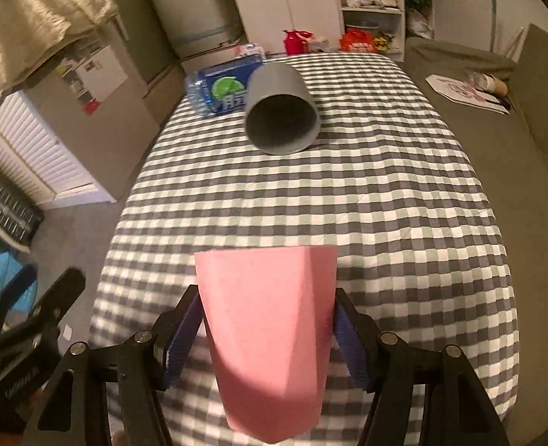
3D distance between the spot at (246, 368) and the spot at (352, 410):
90 millimetres
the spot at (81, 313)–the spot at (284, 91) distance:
1161 millimetres
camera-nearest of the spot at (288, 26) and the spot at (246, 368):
the spot at (246, 368)
